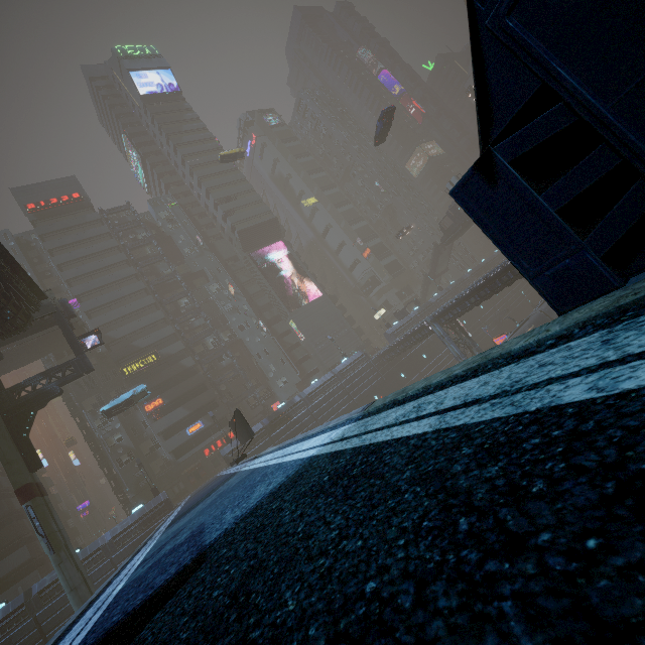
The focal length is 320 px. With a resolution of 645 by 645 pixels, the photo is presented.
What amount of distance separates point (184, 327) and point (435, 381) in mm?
56233

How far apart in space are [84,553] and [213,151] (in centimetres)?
6729

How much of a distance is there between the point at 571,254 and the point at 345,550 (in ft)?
6.90

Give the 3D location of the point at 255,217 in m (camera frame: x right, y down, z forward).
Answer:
(-13.04, -20.49, 62.75)

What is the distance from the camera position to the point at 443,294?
194 feet

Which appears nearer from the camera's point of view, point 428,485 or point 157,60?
point 428,485

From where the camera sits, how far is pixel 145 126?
7031 centimetres

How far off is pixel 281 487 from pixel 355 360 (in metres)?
44.7

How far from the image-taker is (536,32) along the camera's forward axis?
167cm

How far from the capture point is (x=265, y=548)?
198cm

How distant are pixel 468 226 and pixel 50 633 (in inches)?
2777

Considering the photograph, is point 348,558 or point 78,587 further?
point 78,587

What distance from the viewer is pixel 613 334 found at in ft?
4.79

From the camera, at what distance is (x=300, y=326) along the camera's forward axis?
59.2m

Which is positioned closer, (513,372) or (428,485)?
(428,485)

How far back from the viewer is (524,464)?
1.02m

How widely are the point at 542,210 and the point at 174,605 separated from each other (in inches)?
139

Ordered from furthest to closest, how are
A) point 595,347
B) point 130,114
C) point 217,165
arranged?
1. point 130,114
2. point 217,165
3. point 595,347

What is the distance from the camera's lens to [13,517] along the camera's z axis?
126 ft

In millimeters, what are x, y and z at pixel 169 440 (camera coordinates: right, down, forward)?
(-20728, 16076, 43781)

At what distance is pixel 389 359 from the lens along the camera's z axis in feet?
155

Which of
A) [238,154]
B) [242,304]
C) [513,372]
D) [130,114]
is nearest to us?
[513,372]

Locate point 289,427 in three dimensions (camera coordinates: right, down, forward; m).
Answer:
(-4.07, 13.09, 40.09)
